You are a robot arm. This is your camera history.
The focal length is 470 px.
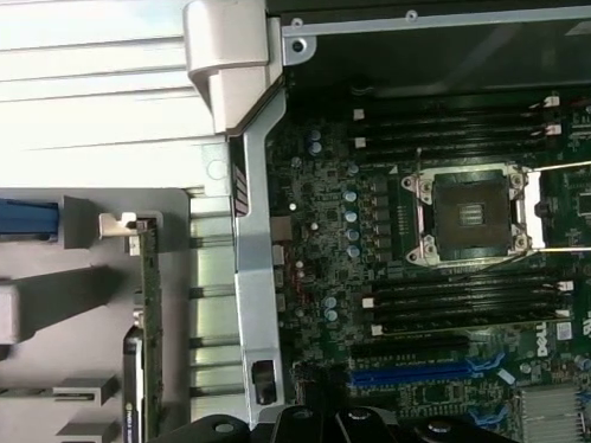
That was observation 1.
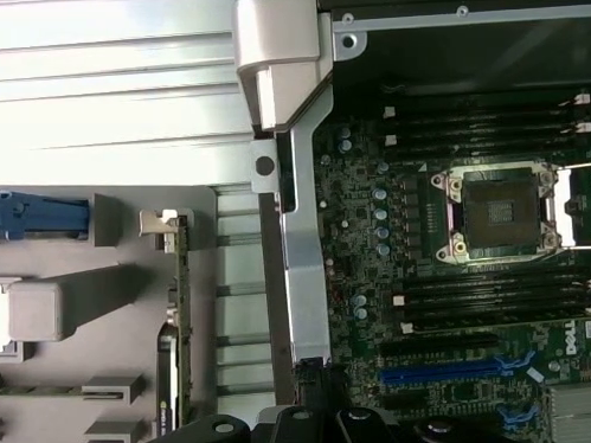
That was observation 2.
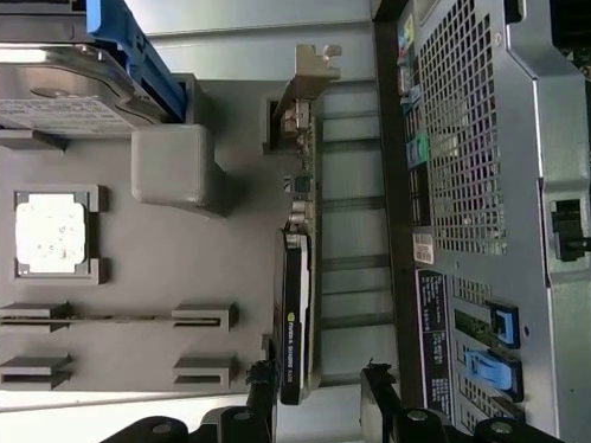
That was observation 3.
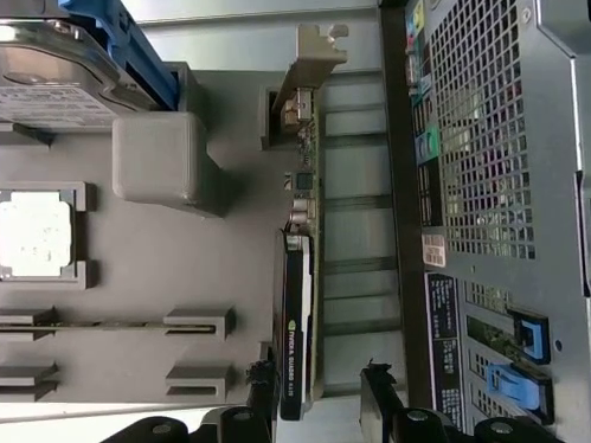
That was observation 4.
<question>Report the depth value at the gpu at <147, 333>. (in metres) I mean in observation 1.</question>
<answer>0.290</answer>
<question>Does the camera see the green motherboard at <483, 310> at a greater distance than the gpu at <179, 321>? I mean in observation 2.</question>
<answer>yes</answer>
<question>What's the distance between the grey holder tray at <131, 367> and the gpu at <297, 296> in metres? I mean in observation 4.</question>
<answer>0.138</answer>
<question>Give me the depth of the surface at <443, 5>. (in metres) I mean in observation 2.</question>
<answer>0.204</answer>
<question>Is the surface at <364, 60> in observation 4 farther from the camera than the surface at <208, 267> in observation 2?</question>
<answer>no</answer>
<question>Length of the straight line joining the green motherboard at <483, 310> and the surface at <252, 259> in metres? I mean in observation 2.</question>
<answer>0.181</answer>
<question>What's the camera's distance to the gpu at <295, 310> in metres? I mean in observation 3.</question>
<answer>0.236</answer>
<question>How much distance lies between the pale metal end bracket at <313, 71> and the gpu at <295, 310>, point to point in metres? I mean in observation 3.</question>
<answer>0.114</answer>
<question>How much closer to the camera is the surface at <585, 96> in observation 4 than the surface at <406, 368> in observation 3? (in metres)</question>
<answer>0.169</answer>
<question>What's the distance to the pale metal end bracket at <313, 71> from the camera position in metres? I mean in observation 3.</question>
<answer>0.194</answer>
